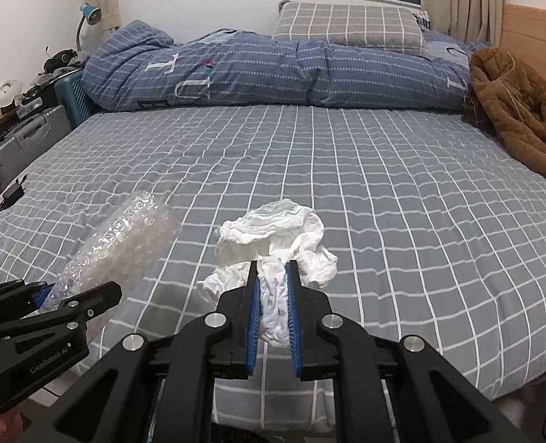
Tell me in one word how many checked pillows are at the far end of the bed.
One

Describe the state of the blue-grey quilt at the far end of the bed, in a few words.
Rolled or bunched up

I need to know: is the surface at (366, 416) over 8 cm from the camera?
No

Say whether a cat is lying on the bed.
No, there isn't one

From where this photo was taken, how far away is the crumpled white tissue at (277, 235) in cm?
~12.9 cm

